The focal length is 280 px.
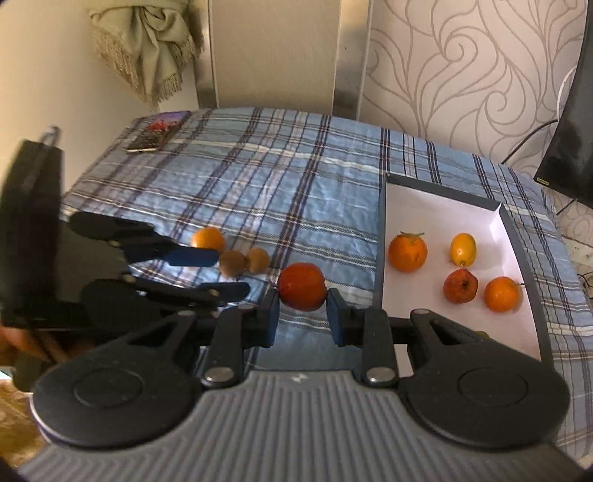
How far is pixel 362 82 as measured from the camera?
1.615ft

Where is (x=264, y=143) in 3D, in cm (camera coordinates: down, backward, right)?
(-14.0, -43.0, -6.0)

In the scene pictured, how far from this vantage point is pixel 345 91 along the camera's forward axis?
0.501m

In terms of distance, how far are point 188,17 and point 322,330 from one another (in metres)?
0.654

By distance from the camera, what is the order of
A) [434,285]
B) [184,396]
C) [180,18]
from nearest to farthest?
[184,396] < [434,285] < [180,18]

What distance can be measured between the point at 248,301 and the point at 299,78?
47.3cm

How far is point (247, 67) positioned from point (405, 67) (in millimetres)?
341

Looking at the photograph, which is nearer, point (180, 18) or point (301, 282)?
point (301, 282)

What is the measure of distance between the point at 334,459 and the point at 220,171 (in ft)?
1.246

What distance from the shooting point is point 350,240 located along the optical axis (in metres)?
0.291

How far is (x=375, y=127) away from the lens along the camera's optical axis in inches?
17.61

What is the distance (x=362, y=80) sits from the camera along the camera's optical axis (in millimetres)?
484

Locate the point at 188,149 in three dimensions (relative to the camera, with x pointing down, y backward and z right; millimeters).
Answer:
(-133, -418, -188)

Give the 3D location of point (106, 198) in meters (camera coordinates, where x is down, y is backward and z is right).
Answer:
(-0.045, -0.329, -0.286)

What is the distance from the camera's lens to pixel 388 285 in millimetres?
246

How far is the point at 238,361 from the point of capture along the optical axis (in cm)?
6.2

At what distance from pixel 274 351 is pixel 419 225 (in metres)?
0.217

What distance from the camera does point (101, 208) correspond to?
31.4cm

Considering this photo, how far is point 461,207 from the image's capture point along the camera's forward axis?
0.305 m

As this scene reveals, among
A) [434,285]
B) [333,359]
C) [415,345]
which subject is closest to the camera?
[415,345]

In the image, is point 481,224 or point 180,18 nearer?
point 481,224

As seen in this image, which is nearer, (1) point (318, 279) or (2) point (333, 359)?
(1) point (318, 279)

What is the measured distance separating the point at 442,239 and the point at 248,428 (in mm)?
306
